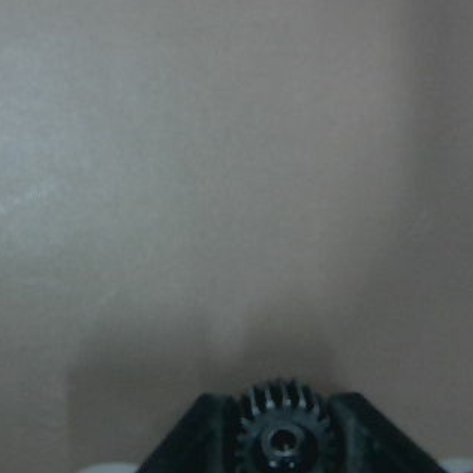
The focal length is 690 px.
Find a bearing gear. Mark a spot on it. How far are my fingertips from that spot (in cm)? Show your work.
Where the fingertips would meet: at (277, 426), depth ≈ 16.0 cm
Bearing gear: at (285, 443), depth ≈ 13.8 cm
Ahead = object depth − fingertip depth = 13.8 − 16.0 = -2.2 cm
Right of the fingertips ≈ 0.0 cm
Down from the fingertips ≈ -0.5 cm
Total distance = √(ahead² + right² + down²) = √((-2.2)² + 0.0² + (-0.5)²) = 2.3 cm
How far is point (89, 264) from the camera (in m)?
0.145
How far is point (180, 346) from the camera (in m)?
0.148
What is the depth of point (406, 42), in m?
0.140
